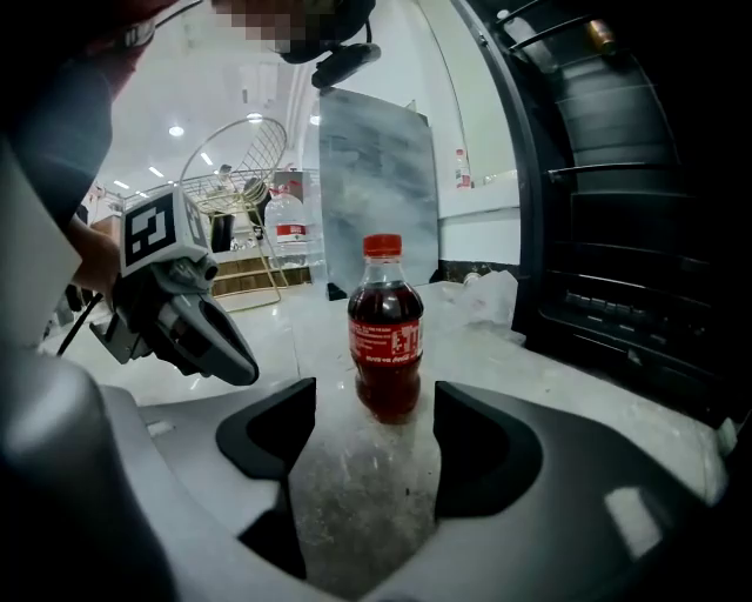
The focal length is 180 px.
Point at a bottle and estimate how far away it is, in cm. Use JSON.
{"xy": [384, 308], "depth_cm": 11.9}
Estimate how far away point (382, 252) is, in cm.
12.7
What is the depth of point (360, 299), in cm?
12.9
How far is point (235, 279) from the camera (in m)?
0.908
